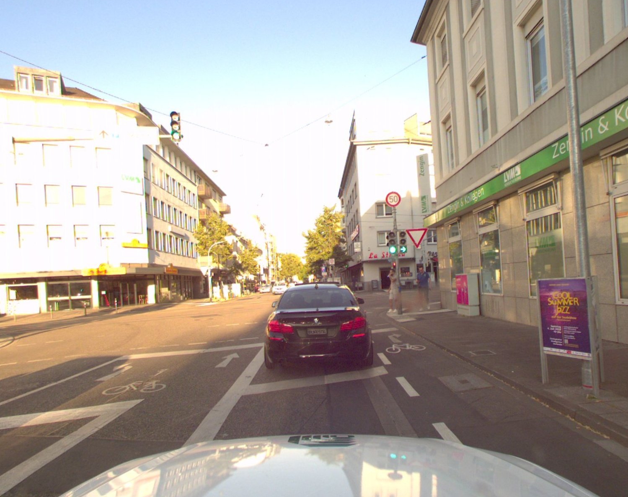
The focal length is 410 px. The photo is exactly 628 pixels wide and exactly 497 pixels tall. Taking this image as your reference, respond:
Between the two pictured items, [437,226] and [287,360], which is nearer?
[287,360]

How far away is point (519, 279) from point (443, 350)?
12.3ft

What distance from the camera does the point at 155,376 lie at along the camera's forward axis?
265 inches

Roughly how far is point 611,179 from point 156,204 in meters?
37.4

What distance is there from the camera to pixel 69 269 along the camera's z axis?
103 feet

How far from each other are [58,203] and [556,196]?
40395mm

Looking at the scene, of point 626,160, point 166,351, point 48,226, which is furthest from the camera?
point 48,226

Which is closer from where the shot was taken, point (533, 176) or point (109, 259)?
point (533, 176)

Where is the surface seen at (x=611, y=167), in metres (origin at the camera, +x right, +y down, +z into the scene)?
(5.04, -1.33, 6.98)

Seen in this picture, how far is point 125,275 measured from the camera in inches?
1373

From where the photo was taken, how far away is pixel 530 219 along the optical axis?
9.52 meters

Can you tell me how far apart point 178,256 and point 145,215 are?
8695mm

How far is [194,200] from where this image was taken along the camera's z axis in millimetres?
51138

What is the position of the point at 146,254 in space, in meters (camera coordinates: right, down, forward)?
(-14.30, 0.59, 34.80)

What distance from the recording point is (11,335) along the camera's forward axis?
15172 mm

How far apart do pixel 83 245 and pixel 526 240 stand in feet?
106

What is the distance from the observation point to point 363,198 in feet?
147

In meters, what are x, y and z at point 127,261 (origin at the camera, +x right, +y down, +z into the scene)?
(-15.18, 1.11, 33.25)

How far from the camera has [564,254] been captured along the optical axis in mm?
8214

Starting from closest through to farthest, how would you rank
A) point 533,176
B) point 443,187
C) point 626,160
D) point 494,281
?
1. point 626,160
2. point 533,176
3. point 494,281
4. point 443,187

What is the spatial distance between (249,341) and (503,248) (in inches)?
283

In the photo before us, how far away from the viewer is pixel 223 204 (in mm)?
64669
